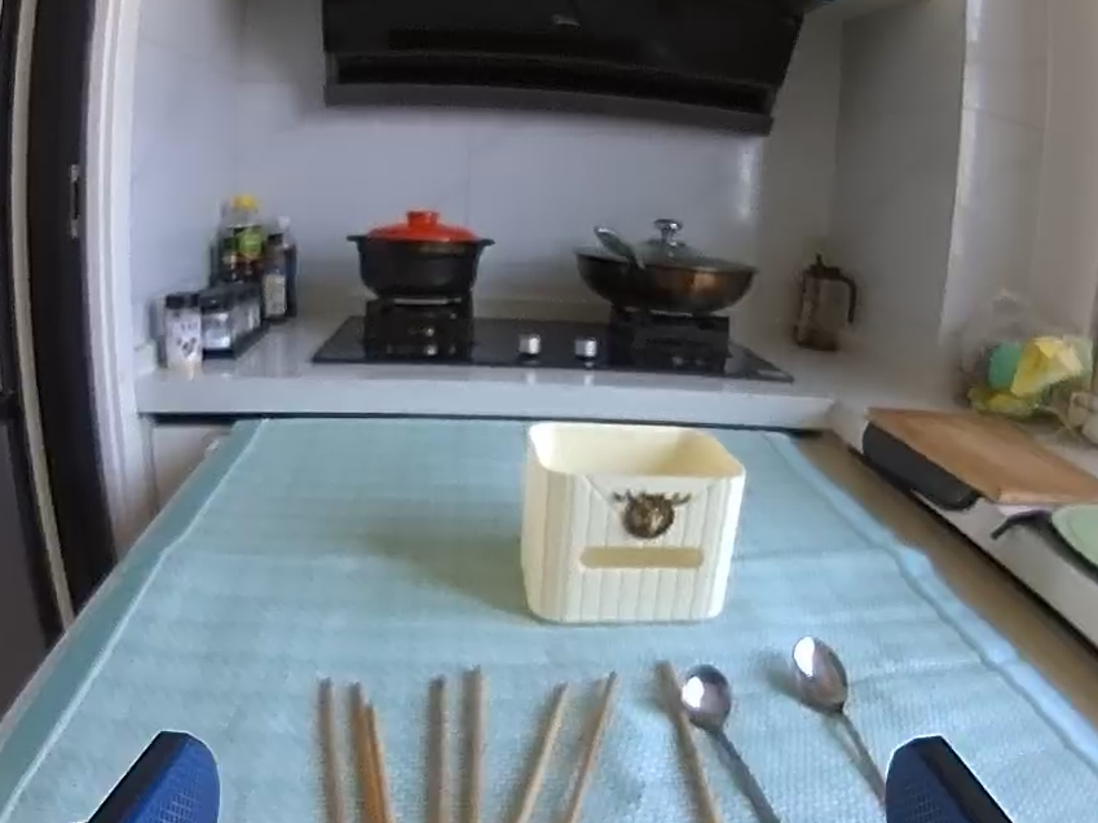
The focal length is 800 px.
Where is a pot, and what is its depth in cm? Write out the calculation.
Location: (657, 273)
Edge pixels: (577, 255), (753, 276)
Span in the image = √((753 − 577)² + (276 − 255)²) = 177 px
True span ≈ 29.8 cm
Depth = focal length × true span / span in the image = 800 × 29.8 / 177 = 134.7 cm
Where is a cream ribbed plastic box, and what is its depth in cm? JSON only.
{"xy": [629, 513], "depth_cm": 59.0}
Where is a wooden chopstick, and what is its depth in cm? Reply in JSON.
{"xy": [586, 769], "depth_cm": 45.5}
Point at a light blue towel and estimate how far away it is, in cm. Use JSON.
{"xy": [356, 548], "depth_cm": 72.2}
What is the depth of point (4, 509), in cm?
100.7
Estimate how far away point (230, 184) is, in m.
1.41
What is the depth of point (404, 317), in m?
1.28
